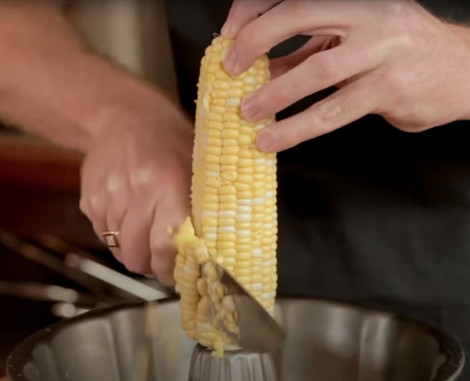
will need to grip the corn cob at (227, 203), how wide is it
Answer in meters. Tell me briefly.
To grasp the corn cob at (227, 203), the gripper must open about 0.049 m.
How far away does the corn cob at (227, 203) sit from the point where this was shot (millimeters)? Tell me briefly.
The z-distance from the camera to the corn cob at (227, 203) is 687 mm.
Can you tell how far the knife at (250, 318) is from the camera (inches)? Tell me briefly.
The knife at (250, 318) is at a depth of 25.7 in.
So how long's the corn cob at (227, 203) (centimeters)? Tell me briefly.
Judging from the image, the corn cob at (227, 203) is about 18.2 cm long.
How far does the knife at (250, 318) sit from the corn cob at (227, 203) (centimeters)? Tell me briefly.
distance from the corn cob at (227, 203) to the knife at (250, 318) is roughly 7.3 cm
